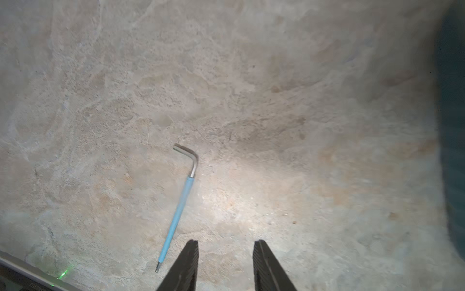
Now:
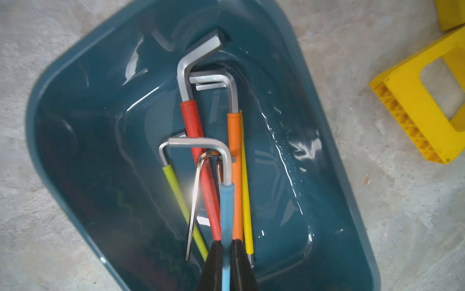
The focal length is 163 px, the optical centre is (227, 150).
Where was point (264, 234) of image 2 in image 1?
out of view
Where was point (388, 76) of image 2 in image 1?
out of view
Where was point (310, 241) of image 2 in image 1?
out of view
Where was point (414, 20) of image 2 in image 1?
out of view
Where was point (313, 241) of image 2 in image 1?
out of view
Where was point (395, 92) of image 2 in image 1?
out of view
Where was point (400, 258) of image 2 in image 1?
out of view
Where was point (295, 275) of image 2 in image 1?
out of view
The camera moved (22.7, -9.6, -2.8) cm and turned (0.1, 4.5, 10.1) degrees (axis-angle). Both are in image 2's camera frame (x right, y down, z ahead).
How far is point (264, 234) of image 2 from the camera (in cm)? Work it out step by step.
Same point in image 1: out of view, so can't triangulate
Depth by eye: about 17.3 cm
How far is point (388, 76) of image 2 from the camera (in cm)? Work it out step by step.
Same point in image 1: out of view, so can't triangulate
Depth by eye: about 13.1 cm
